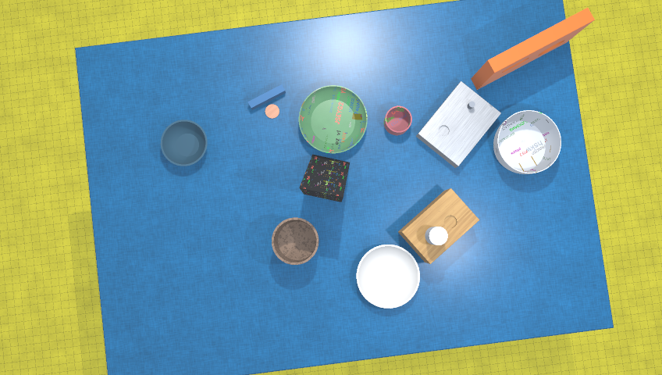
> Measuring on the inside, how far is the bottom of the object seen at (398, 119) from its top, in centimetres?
3 cm
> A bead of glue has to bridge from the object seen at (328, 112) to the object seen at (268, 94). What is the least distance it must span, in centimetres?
4 cm
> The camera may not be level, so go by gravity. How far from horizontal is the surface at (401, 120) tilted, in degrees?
0 deg
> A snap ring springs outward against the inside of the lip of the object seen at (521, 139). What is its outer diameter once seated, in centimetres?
11 cm
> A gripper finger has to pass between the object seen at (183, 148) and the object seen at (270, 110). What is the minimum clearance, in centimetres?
11 cm
